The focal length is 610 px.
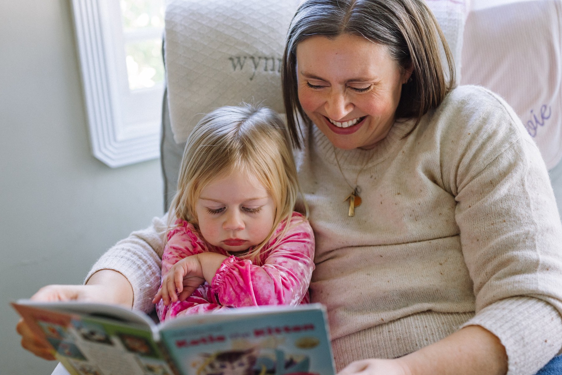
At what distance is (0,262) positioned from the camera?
1.56m

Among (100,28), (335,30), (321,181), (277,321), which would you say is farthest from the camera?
(100,28)

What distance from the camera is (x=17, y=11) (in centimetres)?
142

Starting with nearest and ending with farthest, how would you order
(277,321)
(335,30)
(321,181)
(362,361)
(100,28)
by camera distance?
1. (277,321)
2. (362,361)
3. (335,30)
4. (321,181)
5. (100,28)

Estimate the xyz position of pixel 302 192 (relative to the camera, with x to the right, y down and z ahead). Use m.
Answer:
(0.04, 0.01, 1.24)

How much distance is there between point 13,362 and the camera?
166 cm

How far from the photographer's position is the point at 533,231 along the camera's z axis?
95 centimetres

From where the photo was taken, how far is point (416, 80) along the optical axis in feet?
3.64

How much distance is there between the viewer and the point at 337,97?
3.50 feet

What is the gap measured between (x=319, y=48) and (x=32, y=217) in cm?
93

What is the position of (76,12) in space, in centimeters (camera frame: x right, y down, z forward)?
(-49, -42, 148)

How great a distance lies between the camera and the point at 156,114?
178 centimetres

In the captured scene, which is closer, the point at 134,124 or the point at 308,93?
the point at 308,93

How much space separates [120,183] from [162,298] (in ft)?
2.23

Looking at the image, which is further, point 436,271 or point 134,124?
point 134,124

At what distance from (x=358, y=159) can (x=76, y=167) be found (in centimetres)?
79

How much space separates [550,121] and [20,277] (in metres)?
1.35

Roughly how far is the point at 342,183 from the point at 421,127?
191mm

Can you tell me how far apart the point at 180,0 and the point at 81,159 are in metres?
0.52

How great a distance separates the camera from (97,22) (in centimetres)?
152

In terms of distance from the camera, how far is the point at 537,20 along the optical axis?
1.31m

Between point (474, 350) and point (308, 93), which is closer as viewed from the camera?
point (474, 350)

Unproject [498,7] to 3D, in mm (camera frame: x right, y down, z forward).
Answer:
(474, -390, 1335)
